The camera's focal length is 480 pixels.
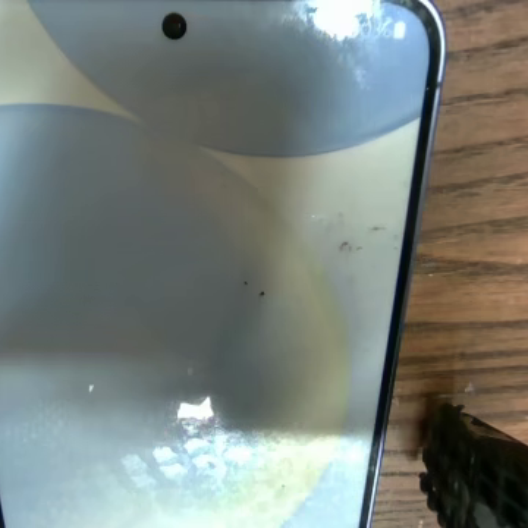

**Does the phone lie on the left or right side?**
left

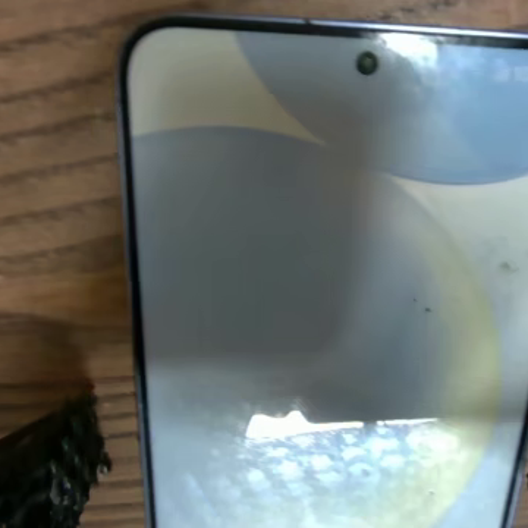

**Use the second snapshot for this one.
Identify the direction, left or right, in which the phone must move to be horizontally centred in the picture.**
left

